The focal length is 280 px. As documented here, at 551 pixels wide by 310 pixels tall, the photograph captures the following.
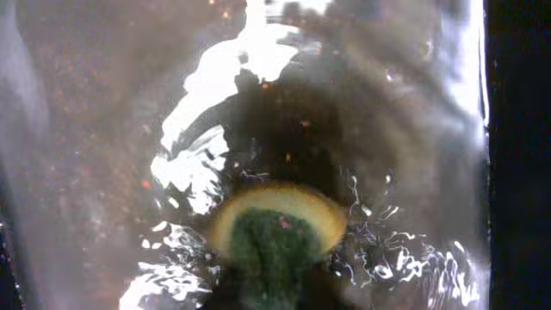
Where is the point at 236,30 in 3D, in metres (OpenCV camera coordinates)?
(-0.012, -0.039, 0.088)

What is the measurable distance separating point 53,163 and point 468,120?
0.472 ft

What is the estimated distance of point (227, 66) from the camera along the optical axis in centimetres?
9.0

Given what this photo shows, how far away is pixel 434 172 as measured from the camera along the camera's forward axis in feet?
0.31

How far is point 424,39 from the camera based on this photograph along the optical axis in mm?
89

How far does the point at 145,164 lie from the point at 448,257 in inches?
4.44

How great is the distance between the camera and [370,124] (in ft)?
0.32

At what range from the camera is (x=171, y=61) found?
0.09 meters

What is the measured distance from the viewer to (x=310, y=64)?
0.299ft

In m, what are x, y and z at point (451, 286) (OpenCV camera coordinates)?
(0.065, 0.048, 0.101)

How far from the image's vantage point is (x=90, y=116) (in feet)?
0.31

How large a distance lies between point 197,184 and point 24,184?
6.2 cm

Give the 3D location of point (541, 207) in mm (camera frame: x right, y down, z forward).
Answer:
(80, 16, 83)

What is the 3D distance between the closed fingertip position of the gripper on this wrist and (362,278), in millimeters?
34

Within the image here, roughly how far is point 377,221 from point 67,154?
110 mm

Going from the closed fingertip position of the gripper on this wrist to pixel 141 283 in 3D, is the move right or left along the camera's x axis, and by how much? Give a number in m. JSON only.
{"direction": "left", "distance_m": 0.049}

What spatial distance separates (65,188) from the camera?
0.323 ft

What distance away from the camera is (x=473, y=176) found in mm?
95

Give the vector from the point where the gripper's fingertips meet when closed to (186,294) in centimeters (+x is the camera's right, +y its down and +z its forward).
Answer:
(-3.2, 1.8, 1.0)
